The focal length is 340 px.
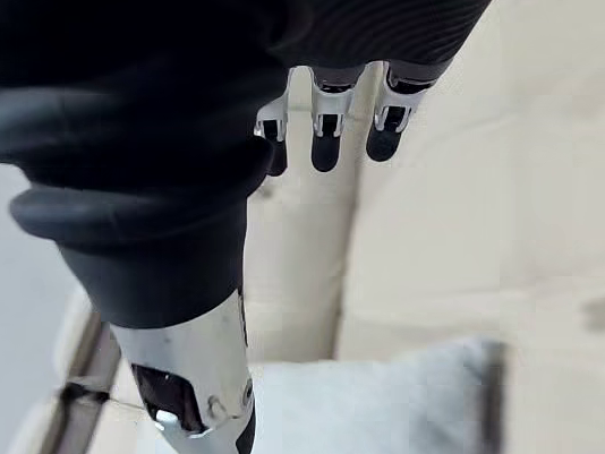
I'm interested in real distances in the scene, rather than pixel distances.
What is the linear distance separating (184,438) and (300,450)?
262 millimetres

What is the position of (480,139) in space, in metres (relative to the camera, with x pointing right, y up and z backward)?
(0.188, 0.092, -0.382)

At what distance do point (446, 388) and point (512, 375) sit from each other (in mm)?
47

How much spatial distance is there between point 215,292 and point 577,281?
27.4 centimetres

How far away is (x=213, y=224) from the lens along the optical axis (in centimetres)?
6.0

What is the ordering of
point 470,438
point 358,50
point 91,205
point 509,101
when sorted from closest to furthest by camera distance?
1. point 91,205
2. point 358,50
3. point 470,438
4. point 509,101

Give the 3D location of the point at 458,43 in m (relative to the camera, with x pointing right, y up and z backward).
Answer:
(0.036, 0.043, -0.084)

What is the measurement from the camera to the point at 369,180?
2.023 ft

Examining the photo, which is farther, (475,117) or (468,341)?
(475,117)

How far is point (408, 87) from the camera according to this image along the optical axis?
13.3 centimetres

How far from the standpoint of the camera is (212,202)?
0.186 feet

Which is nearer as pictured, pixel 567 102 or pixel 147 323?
pixel 147 323

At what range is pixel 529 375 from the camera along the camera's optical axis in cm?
25.5

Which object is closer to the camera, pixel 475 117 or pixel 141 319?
pixel 141 319

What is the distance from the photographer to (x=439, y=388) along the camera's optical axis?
0.275 meters

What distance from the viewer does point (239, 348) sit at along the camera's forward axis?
0.075 meters

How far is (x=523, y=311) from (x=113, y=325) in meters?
0.298

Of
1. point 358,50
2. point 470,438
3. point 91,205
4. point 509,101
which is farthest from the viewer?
point 509,101

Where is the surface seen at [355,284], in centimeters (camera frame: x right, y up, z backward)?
(8.3, -9.2, -55.0)

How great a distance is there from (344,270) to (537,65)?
369 millimetres

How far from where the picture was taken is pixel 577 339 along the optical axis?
0.236 metres

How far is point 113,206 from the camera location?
2.00 inches
